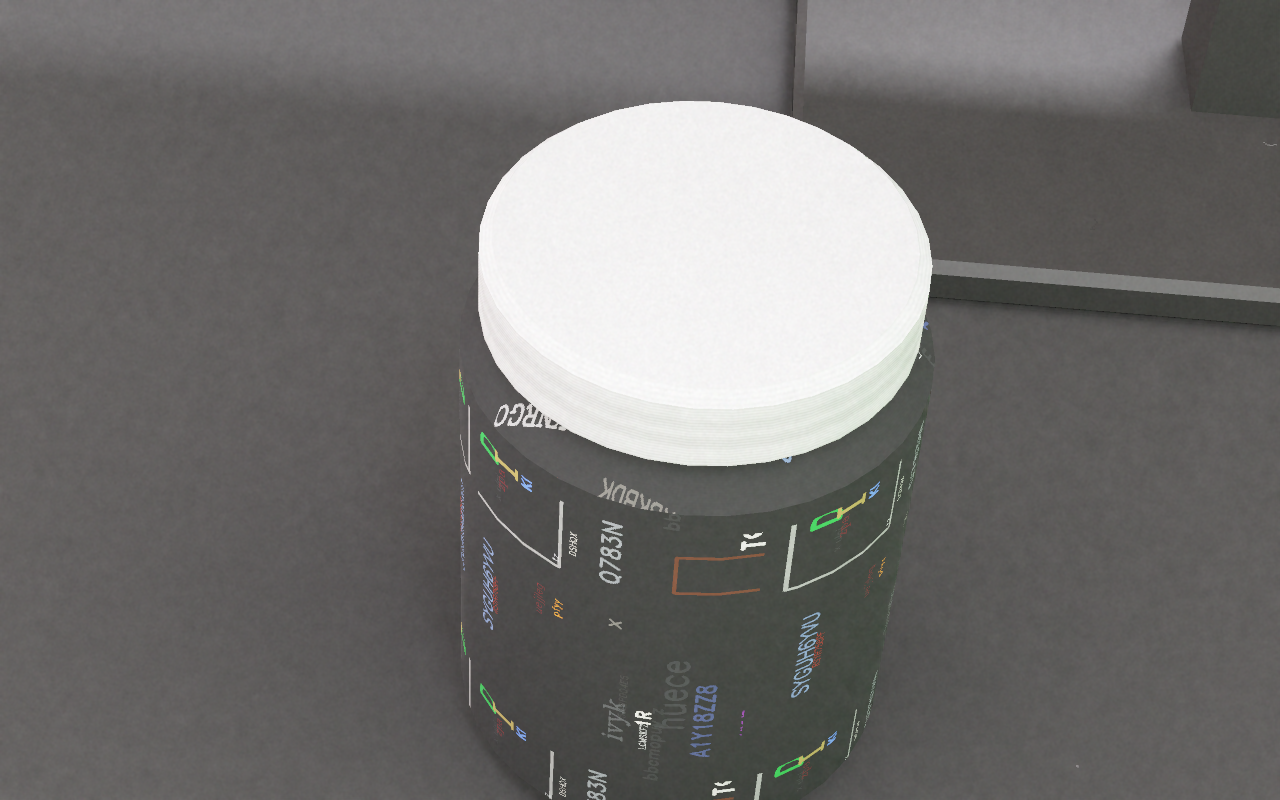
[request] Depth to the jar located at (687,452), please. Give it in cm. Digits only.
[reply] 33.3
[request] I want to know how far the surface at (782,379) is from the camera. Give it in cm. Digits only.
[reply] 32.9
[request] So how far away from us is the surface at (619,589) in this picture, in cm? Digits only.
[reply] 35.2
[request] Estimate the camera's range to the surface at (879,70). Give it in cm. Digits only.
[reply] 52.2
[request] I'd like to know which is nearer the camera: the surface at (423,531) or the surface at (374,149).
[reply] surface at (423,531)
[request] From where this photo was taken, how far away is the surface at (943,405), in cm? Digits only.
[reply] 46.8
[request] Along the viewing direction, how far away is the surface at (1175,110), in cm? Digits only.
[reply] 51.8
